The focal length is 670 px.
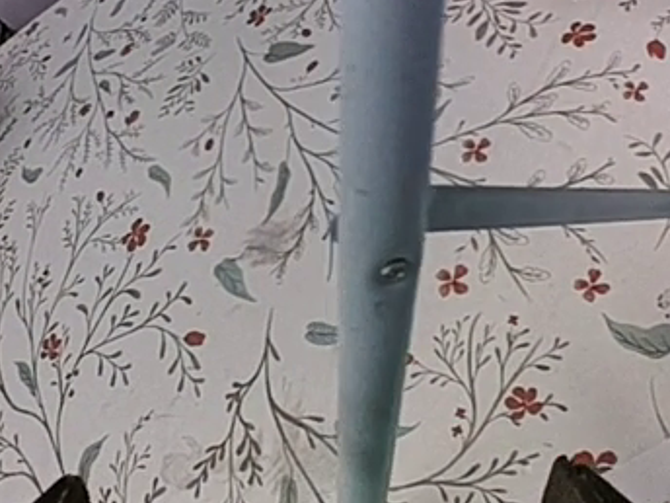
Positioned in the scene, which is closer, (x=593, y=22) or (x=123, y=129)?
(x=593, y=22)

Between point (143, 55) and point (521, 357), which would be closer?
point (521, 357)

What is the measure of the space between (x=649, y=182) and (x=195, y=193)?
223mm

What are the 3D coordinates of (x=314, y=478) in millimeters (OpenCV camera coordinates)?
(-7, 85, 240)

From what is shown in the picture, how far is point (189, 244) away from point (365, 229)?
0.24 meters

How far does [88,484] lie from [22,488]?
46 millimetres

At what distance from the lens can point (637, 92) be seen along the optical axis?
0.26 metres

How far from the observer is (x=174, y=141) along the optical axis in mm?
376

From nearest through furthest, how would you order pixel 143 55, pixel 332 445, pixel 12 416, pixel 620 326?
pixel 620 326
pixel 332 445
pixel 12 416
pixel 143 55

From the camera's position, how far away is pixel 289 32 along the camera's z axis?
0.38m

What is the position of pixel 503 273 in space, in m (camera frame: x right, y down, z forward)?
(0.064, 0.009, 0.249)

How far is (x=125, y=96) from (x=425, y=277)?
26.3cm

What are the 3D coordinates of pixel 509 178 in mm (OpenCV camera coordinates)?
(73, -29, 269)

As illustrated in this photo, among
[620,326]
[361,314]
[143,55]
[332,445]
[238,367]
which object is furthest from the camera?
[143,55]

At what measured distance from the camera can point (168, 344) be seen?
11.89 inches

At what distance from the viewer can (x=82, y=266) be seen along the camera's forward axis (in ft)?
1.16

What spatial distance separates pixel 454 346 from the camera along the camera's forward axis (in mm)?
244

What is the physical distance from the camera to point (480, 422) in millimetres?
226

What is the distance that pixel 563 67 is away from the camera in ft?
0.93

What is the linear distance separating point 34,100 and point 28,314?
0.21 m

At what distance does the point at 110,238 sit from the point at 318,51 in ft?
0.52

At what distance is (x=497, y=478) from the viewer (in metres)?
0.21
